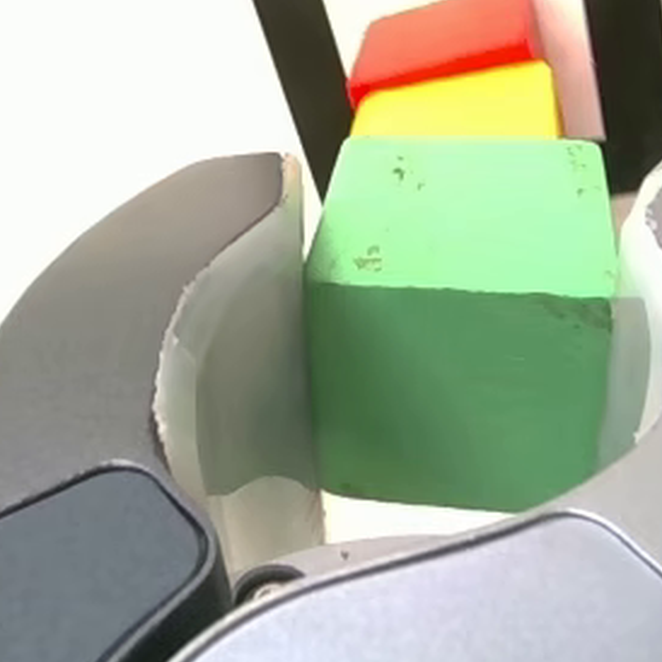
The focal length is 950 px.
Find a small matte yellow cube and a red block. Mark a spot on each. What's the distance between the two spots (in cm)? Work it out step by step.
Small matte yellow cube: pixel (508, 100), depth ≈ 18.5 cm
Red block: pixel (486, 27), depth ≈ 20.5 cm
Gap across the image ≈ 1.9 cm
Depth gap = 20.5 - 18.5 = 2.0 cm
Total distance = √(gap across the image² + depth gap²) = √(1.9² + 2.0²) = 2.8 cm
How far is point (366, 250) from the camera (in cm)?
11.7
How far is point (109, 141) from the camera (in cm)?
27.3
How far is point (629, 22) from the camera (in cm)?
22.7
